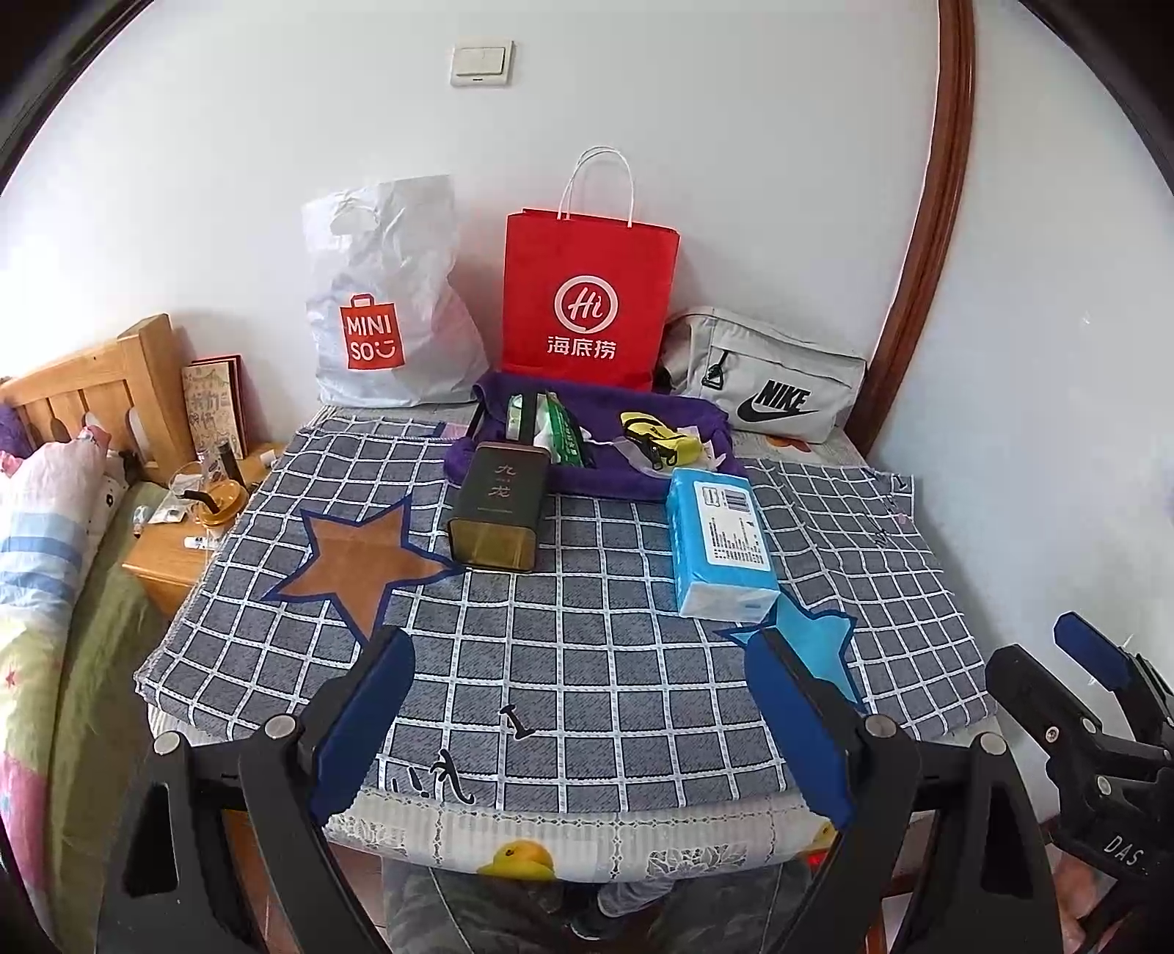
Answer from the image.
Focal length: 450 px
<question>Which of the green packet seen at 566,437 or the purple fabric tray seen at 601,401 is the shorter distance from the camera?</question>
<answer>green packet</answer>
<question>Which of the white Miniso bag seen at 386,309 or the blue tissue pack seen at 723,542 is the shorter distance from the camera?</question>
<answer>blue tissue pack</answer>
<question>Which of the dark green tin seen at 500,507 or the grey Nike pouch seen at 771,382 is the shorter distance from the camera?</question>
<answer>dark green tin</answer>
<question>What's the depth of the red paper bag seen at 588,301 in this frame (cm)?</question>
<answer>56.4</answer>
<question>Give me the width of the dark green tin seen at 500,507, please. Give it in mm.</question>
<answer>78</answer>
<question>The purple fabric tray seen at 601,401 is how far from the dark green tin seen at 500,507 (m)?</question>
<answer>0.314</answer>
